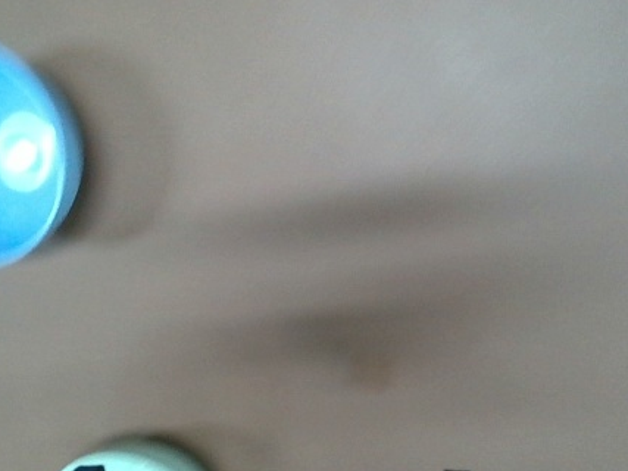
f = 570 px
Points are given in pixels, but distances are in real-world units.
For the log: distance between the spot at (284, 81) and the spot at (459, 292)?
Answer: 0.172 meters or so.
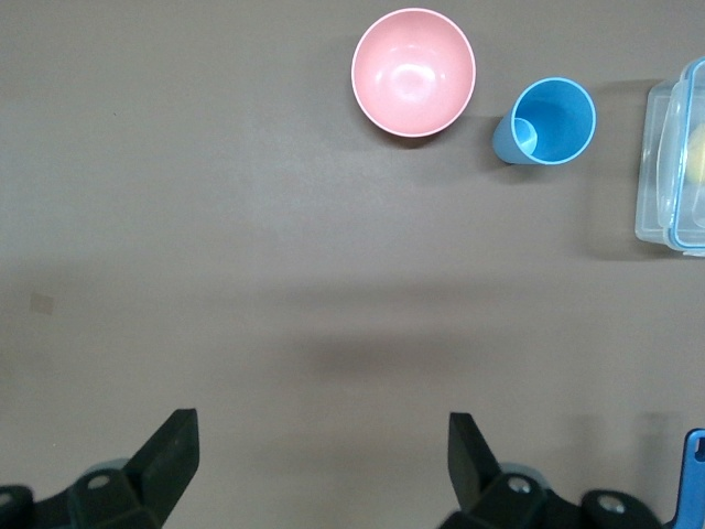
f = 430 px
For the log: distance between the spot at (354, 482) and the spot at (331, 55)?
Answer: 0.551 meters or so.
